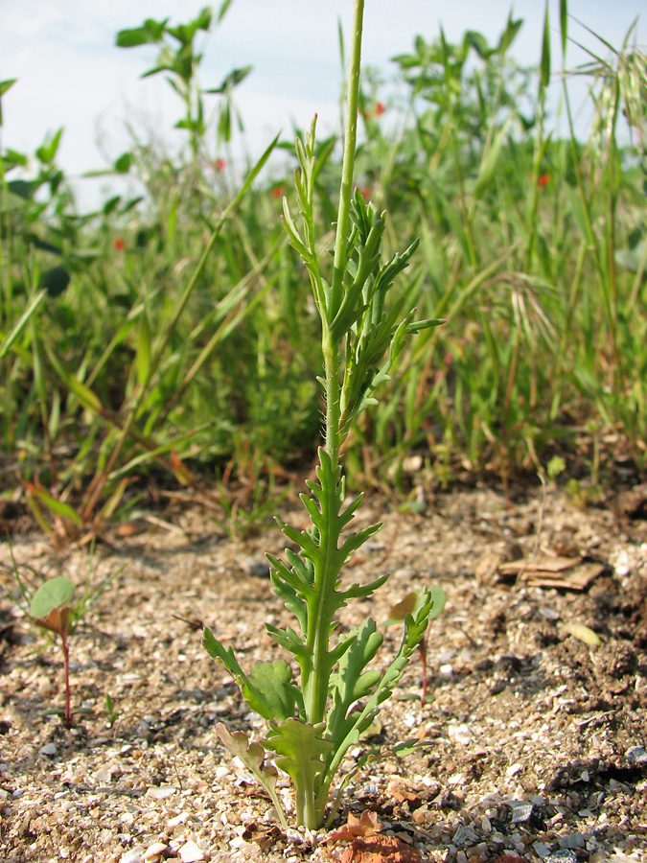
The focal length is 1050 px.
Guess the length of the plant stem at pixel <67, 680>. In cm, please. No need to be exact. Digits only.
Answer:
3
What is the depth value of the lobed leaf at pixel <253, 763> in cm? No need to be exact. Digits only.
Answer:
30
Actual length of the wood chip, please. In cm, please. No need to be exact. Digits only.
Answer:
4
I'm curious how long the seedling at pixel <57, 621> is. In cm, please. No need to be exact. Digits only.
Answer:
5
